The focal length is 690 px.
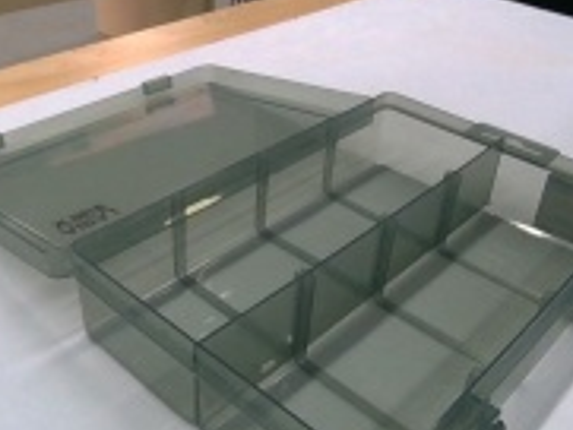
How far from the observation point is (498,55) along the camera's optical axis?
1.738 ft

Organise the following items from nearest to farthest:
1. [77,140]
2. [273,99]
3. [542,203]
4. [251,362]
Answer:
[251,362]
[542,203]
[77,140]
[273,99]

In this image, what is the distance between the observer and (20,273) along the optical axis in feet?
0.918

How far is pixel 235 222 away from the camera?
304 millimetres

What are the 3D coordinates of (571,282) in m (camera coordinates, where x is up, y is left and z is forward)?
(-0.022, -0.094, 0.237)

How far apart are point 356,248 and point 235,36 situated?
1.069ft

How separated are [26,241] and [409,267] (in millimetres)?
161

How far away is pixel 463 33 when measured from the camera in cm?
56.6

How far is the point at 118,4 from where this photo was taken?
2.024 meters

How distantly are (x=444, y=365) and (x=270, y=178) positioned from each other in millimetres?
117

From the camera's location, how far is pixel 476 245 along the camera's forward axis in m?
0.319

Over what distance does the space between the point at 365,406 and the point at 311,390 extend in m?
0.019

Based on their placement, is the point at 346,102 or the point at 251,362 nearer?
the point at 251,362

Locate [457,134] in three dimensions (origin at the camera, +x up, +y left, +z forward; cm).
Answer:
(3.9, -8.1, 33.4)

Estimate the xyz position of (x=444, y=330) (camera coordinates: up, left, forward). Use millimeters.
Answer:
(-44, -60, 270)

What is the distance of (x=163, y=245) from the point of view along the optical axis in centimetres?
27.2

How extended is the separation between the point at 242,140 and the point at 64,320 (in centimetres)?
16.2

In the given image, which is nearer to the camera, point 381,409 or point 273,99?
point 381,409

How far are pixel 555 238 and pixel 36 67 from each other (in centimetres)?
35.6

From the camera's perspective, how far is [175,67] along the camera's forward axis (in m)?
0.471

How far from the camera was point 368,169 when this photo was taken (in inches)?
14.49

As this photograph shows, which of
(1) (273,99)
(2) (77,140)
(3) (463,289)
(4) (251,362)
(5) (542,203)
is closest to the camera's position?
(4) (251,362)
